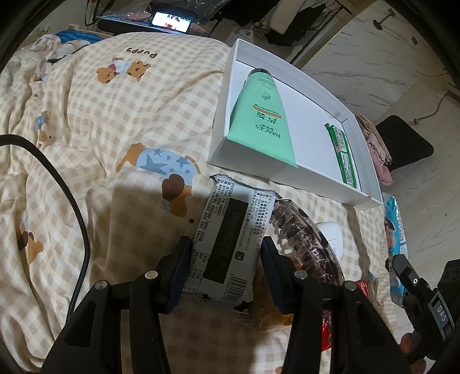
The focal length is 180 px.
- If this photo were flipped top to bottom, which half would the green-labelled packet at [337, 135] appear in, right or left?
- Right
- If a sheet were pulled sideways across the picture so it covered the green-labelled packet at [337, 135] before the green tube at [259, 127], which side would it come from, left or right?
- Right
- Suppose one were moved onto the camera's line of sight to the other, both keeping their distances. Which of the green-labelled packet at [337, 135] or the white packet at [233, 222] would be blocked?
- The green-labelled packet
